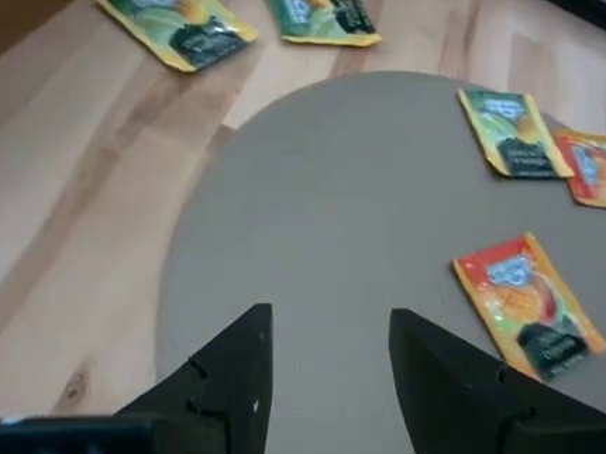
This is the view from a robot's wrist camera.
Q1. hand lined up w/ the green-and-yellow lemon-lime tea sachet at (322,14) to within 4.3cm? Yes or no?
A1. No.

Q2. I want to know how far the green-and-yellow lemon-lime tea sachet at (322,14) is from the camera.
A2. Around 32.1cm.

